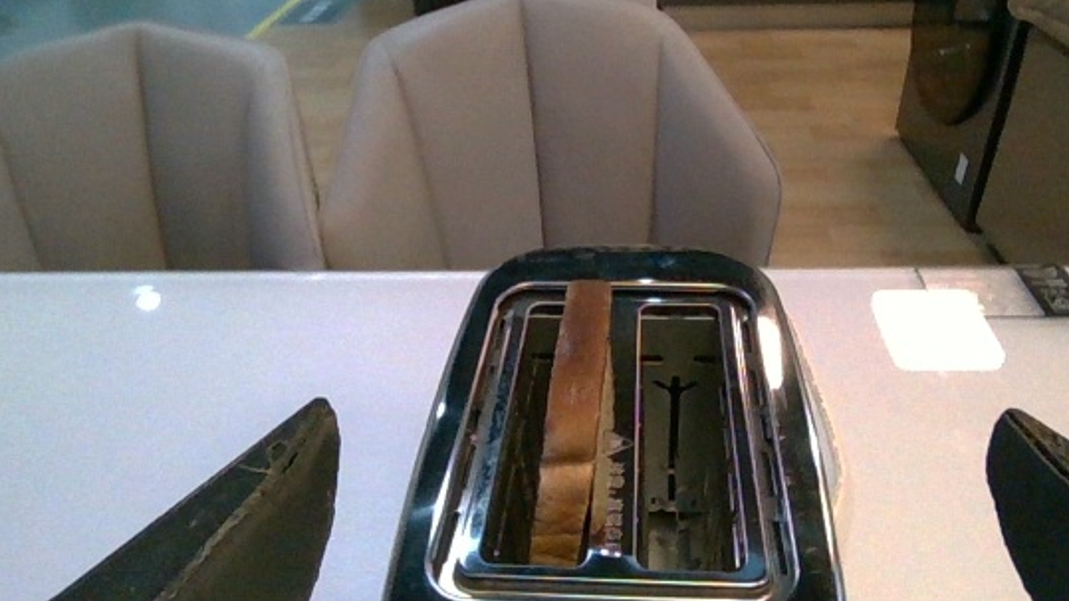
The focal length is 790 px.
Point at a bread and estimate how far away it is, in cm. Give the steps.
Location: (574, 413)
Opposite edges: (544, 419), (601, 427)
Size in the image = √((601 - 544)² + (427 - 419)²) = 58 px
Real size ≈ 2.0 cm
Distance = focal length · real size / size in the image = 790 · 2.0 / 58 = 27.2 cm
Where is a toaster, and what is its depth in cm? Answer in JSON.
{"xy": [617, 506], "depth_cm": 27.3}
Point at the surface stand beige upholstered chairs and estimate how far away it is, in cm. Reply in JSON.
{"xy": [540, 127], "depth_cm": 90.4}
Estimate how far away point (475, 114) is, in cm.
86.9
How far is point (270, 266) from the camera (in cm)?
79.1
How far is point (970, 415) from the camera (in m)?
0.57
